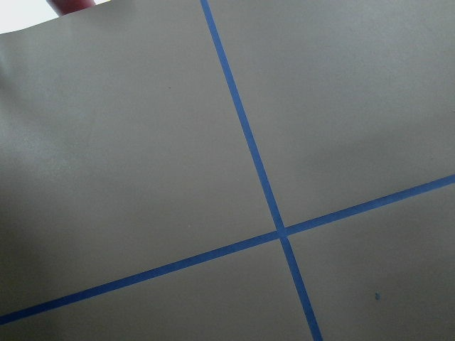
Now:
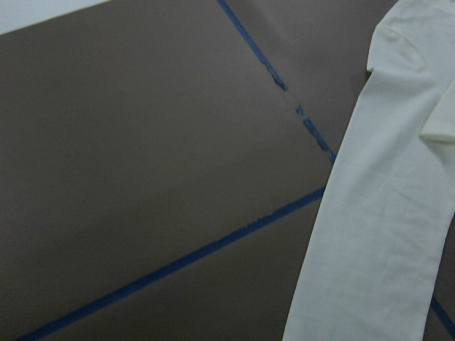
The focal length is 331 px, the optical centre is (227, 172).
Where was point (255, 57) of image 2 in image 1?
out of view
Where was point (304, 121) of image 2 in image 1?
out of view
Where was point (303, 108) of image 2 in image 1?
out of view
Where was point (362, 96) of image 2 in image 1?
out of view
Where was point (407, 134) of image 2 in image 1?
out of view
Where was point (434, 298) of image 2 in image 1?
out of view
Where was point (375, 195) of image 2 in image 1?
out of view
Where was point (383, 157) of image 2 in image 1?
out of view
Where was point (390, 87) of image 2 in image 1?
out of view
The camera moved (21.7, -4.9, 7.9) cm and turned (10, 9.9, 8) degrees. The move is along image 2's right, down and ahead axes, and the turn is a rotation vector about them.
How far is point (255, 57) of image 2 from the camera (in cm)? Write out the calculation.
Same point in image 1: out of view, so can't triangulate
Depth by eye ≈ 47.2 cm
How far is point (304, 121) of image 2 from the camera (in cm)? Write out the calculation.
Same point in image 1: out of view, so can't triangulate
Depth by eye ≈ 43.0 cm
